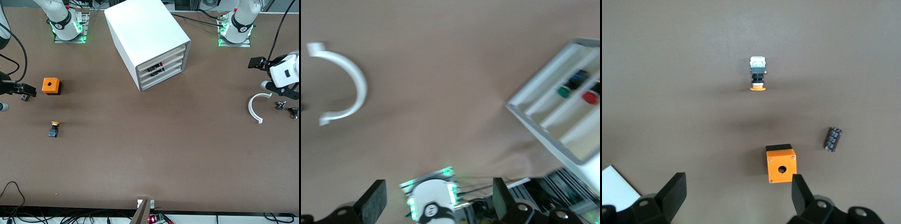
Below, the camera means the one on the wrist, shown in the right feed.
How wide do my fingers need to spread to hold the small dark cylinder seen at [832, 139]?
3.3 centimetres
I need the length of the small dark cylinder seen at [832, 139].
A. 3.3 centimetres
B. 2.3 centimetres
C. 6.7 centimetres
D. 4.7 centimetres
C. 6.7 centimetres
